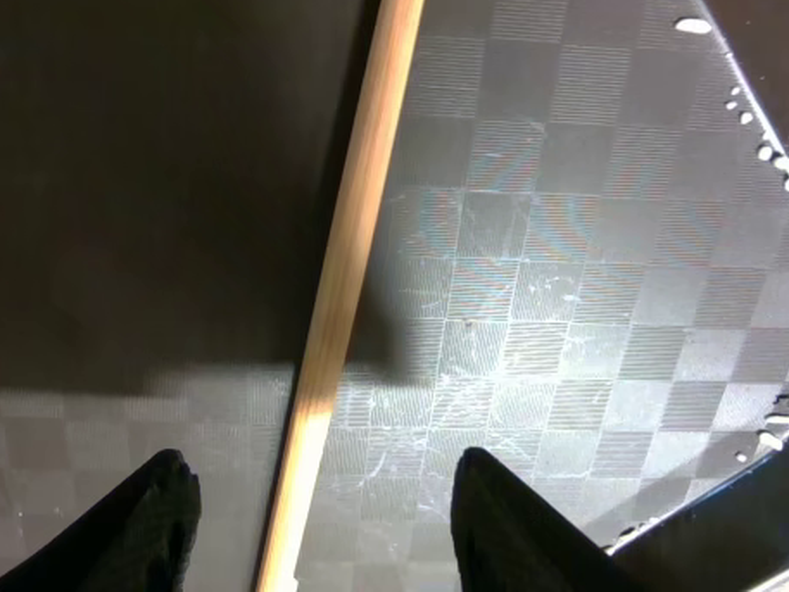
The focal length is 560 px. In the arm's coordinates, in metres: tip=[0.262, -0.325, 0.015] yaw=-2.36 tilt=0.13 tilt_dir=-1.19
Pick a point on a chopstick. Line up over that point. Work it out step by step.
Chopstick: pixel (344, 282)
Where the gripper would land: (305, 424)
Offset right in the picture ≈ 0.008 m
Offset up in the picture ≈ 0.030 m
Picture right, in the arm's axes = (cos(yaw), sin(yaw)) = (cos(-2.36), sin(-2.36)) = (-0.710, -0.704)
Picture up, in the arm's axes = (-sin(yaw), cos(yaw)) = (0.704, -0.710)
Move = offset right × picture right + offset up × picture up = 0.008 × (-0.710, -0.704) + 0.030 × (0.704, -0.710) = (0.015, -0.027) m
New position = tip + move = (0.262, -0.325) + (0.015, -0.027) = (0.277, -0.352) m
Distance to move = √(0.015² + (-0.027)²) = 0.031 m
Lined up before the move (within 0.02 m)? 0.031 ≥ 0.02, so no
